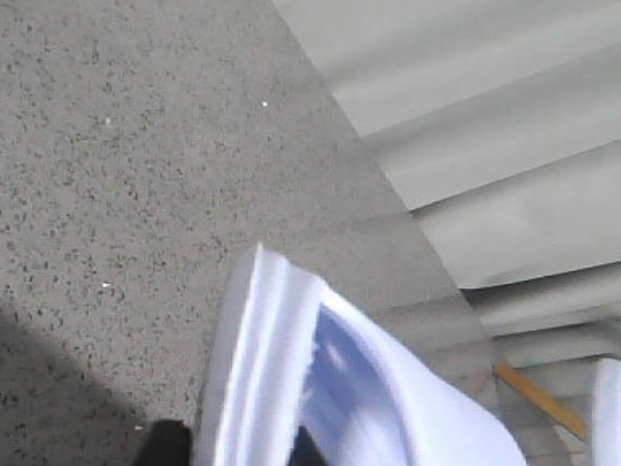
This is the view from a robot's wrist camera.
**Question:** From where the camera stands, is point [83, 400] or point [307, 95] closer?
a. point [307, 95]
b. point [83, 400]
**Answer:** b

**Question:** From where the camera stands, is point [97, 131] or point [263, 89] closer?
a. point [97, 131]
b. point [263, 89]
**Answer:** a

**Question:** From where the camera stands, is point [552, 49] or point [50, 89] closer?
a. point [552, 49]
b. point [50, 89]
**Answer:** b

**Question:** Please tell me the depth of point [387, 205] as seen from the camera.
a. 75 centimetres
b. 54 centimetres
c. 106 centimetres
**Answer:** a

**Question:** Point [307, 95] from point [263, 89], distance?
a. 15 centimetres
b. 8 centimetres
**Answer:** b

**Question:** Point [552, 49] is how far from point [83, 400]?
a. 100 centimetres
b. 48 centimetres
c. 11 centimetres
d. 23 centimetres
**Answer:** b

